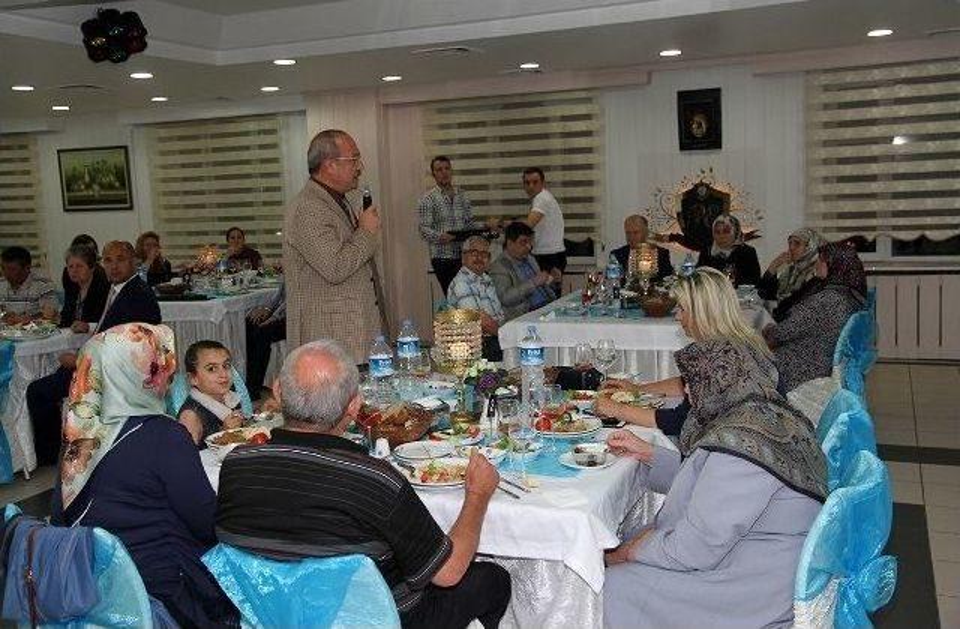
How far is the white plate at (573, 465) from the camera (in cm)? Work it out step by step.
Edges: (559, 459), (616, 460)
Real size ~ 15.4 cm
Apparent size = sqrt((616 - 559)**2 + (460 - 459)**2) = 57 px
Focal length ~ 940 px
Depth = focal length * real size / apparent size = 940 * 15.4 / 57 = 254.0 cm
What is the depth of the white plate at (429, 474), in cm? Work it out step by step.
Edges: (398, 467), (467, 467)
Real size ~ 17.6 cm
Apparent size = 467 - 398 = 69 px
Depth = focal length * real size / apparent size = 940 * 17.6 / 69 = 239.8 cm
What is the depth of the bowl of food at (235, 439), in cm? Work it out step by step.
Edges: (203, 452), (266, 426)
Real size ~ 20.5 cm
Apparent size = sqrt((266 - 203)**2 + (452 - 426)**2) = 68 px
Depth = focal length * real size / apparent size = 940 * 20.5 / 68 = 283.4 cm
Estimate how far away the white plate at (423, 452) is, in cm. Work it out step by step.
Edges: (392, 453), (454, 447)
Real size ~ 17.5 cm
Apparent size = sqrt((454 - 392)**2 + (453 - 447)**2) = 62 px
Depth = focal length * real size / apparent size = 940 * 17.5 / 62 = 265.3 cm
